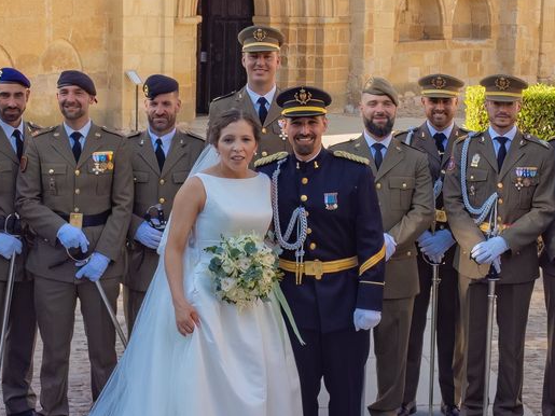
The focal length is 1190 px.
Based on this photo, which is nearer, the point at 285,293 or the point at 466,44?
the point at 285,293

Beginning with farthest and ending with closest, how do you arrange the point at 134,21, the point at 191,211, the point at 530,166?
the point at 134,21 → the point at 530,166 → the point at 191,211

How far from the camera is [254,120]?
5828 millimetres

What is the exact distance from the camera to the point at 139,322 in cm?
602

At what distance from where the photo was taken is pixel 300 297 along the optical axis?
5.90 m

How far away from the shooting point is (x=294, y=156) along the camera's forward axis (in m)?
6.02

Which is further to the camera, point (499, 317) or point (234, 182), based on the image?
point (499, 317)

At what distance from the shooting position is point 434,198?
701 cm

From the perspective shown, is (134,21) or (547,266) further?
(134,21)

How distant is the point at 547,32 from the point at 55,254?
64.9ft

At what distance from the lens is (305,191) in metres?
5.92

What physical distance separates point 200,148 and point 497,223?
5.79ft

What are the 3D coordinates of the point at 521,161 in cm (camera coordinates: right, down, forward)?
(138, -27, 673)

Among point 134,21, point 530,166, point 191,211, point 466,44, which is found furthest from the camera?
point 466,44

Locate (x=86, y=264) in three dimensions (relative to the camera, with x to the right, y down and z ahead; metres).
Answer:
(-1.06, 0.31, 6.57)

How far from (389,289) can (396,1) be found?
48.8 ft

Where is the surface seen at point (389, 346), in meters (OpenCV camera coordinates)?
(0.64, 0.79, 6.79)

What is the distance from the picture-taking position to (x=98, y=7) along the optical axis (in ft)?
52.6

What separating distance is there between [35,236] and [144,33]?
392 inches

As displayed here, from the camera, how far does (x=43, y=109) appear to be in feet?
50.8

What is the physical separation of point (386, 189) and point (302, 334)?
4.14 feet

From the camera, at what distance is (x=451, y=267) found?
23.5ft

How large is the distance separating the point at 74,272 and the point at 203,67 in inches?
505
